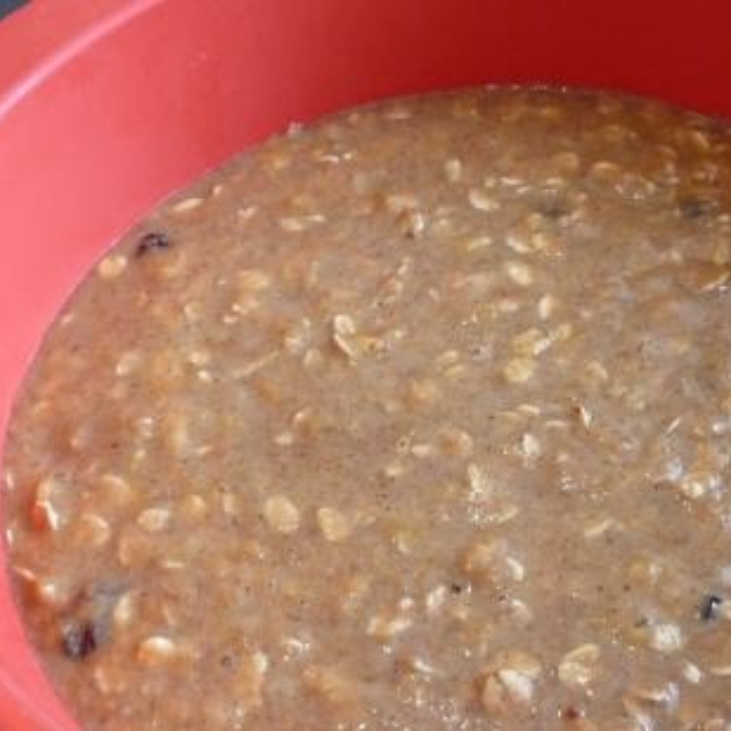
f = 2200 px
- required jaw opening for the raisin @ x=88, y=620: 0.3 inches
- the raisin @ x=88, y=620 end-to-end length: 0.6 inches
